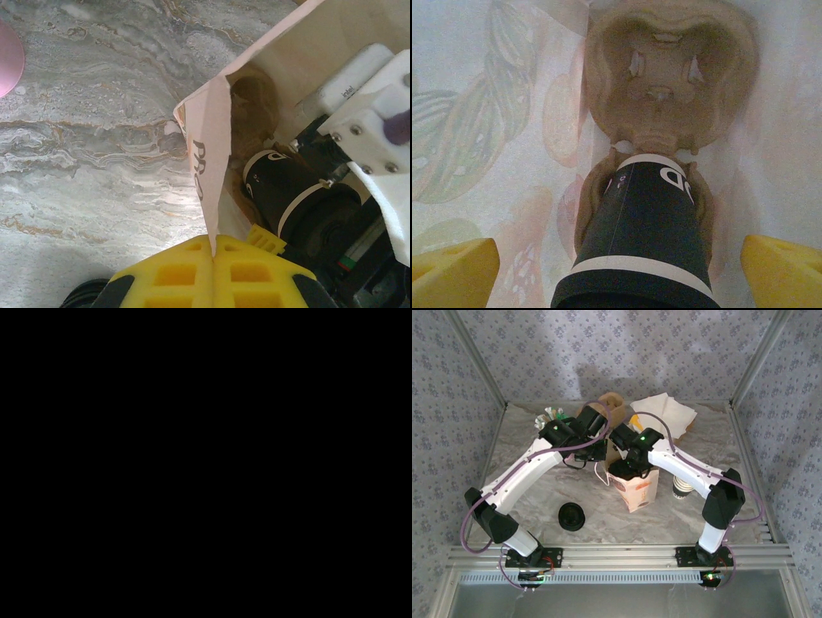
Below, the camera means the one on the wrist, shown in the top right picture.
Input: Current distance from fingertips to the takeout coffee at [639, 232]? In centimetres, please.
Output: Something like 3.1 centimetres.
